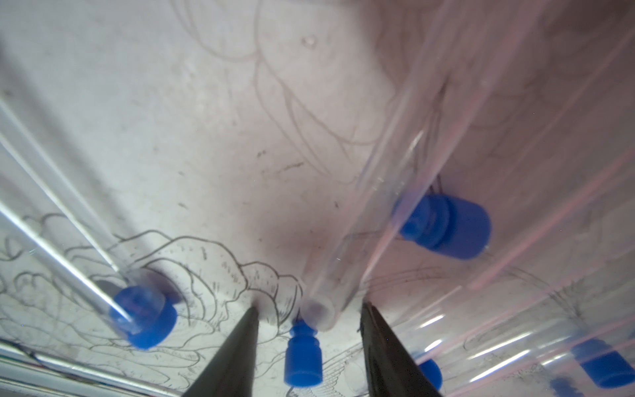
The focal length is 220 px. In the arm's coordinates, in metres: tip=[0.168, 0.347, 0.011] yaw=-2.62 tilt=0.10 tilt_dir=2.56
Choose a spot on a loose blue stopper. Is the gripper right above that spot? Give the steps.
Loose blue stopper: at (302, 358)
Going straight down, the gripper lands at: (313, 321)
Gap right in the image ≈ -0.005 m
Gap up in the image ≈ -0.004 m
Image right, in the arm's axes = (cos(yaw), sin(yaw)) = (cos(-2.62), sin(-2.62)) = (-0.867, -0.498)
Image up, in the arm's axes = (-sin(yaw), cos(yaw)) = (0.498, -0.867)
Move = gap right * image right + gap up * image up = -0.005 * (-0.867, -0.498) + (-0.004) * (0.498, -0.867) = (0.002, 0.006) m
Goal = tip + move = (0.168, 0.347) + (0.002, 0.006) = (0.170, 0.353) m
Distance to move = sqrt(0.002^2 + 0.006^2) = 0.006 m
Lined up (within 0.02 m)? 0.006 < 0.02, so yes
